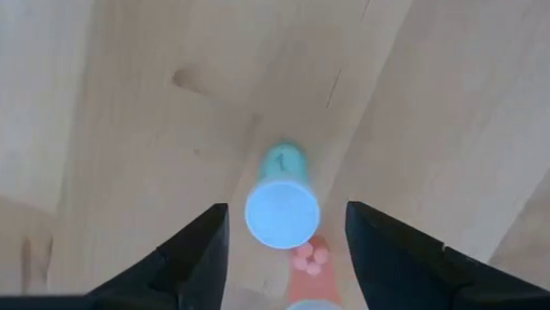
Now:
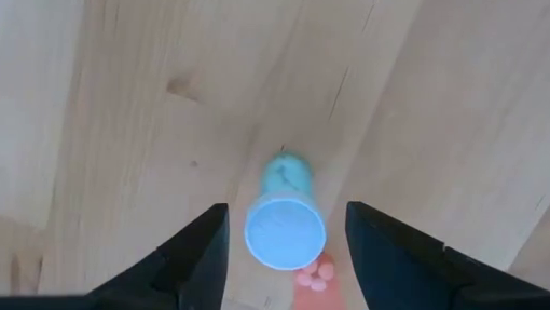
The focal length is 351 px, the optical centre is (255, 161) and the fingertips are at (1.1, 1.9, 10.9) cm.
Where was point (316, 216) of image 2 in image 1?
[312, 199]
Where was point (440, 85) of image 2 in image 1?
[430, 81]
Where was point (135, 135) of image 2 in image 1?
[141, 126]
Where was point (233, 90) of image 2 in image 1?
[234, 83]
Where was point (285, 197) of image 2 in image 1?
[283, 181]
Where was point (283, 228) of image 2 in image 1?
[279, 209]
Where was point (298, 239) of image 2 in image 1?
[294, 220]
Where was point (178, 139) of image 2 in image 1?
[182, 130]
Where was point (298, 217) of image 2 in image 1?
[294, 199]
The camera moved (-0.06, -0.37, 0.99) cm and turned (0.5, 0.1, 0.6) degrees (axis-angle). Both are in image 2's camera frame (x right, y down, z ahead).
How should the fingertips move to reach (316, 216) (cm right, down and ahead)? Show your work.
Match in image 1: (312, 199)
Lens distortion: small
Corrected for the turn = (312, 199) rotated by (-0.5, -0.1, -0.6) degrees = (312, 201)
Shift in y = 201 - 216 = -15 px
Pixels from centre = 201 - 161 = 40 px
Depth = (focal length * move down - pixels from centre * move ahead) / shift = (351 * (-0.37) - 40 * 0.99) / (-15) = (-129.87 - 39.6) / (-15) = -169.47 / (-15) = 11.3 cm
Right of the camera = (x - centre x) * depth / focal length = (316 - 255) * 11.3 / 351 = 2.0 cm
Down from the camera = (y - centre y) * depth / focal length = (216 - 161) * 11.3 / 351 = 1.8 cm
Offset = (right, down, depth) - fingertips = (2.0, 1.8, 11.3) - (1.1, 1.9, 10.9) = (0.9, -0.1, 0.4) cm
Between the fingers? yes
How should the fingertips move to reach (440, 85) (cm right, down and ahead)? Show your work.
Match in image 1: (430, 81)
Lens distortion: small
Corrected for the turn = (430, 81) rotated by (-0.5, -0.1, -0.6) degrees = (428, 82)
Shift in x = 428 - 440 = -12 px
Pixels from centre = 428 - 255 = 173 px
Depth = (focal length * move right - pixels from centre * move ahead) / shift = (351 * (-0.06) - 173 * 0.99) / (-12) = (-21.06 - 171.27) / (-12) = -192.33 / (-12) = 16.0 cm
Right of the camera = (x - centre x) * depth / focal length = (440 - 255) * 16.0 / 351 = 8.4 cm
Down from the camera = (y - centre y) * depth / focal length = (85 - 161) * 16.0 / 351 = -3.5 cm
Offset = (right, down, depth) - fingertips = (8.4, -3.5, 16.0) - (1.1, 1.9, 10.9) = (7.3, -5.4, 5.1) cm
Between the fingers? no
